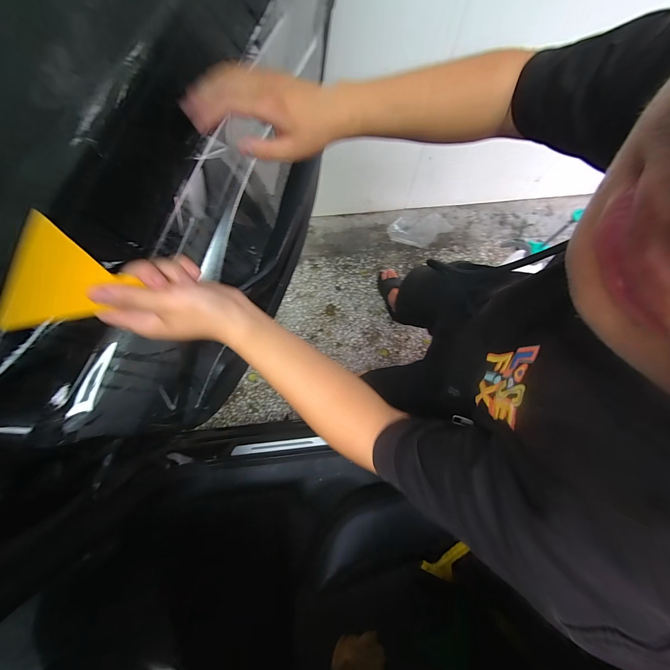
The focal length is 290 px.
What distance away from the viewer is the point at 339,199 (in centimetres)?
128.1

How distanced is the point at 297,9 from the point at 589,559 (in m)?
0.689

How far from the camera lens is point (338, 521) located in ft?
2.202

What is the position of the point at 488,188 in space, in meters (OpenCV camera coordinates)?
(0.692, -0.662, 1.320)

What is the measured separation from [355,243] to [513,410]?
1.234 metres

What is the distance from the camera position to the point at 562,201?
137.9cm

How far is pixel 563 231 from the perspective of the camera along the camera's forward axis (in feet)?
3.236

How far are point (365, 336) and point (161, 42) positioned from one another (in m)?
1.075

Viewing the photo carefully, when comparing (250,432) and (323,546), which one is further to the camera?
(250,432)

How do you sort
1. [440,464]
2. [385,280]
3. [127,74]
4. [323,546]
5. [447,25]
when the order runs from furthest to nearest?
[385,280], [447,25], [323,546], [127,74], [440,464]

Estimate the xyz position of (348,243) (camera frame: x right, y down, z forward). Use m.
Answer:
(0.066, -0.434, 1.390)

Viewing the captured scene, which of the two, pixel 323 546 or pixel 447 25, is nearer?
pixel 323 546

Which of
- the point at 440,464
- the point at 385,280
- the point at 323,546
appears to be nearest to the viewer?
the point at 440,464

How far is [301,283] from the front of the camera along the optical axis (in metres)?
1.341

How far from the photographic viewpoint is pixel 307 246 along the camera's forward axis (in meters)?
1.382

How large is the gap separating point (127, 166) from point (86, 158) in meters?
0.036

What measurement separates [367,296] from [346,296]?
93mm

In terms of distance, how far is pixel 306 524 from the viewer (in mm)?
690

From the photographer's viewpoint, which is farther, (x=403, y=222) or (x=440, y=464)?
(x=403, y=222)

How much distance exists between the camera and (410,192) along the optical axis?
1312 mm

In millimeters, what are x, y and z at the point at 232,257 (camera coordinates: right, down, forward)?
(-179, -136, 513)

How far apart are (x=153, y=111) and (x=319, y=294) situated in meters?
1.015

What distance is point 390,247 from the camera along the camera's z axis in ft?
4.503
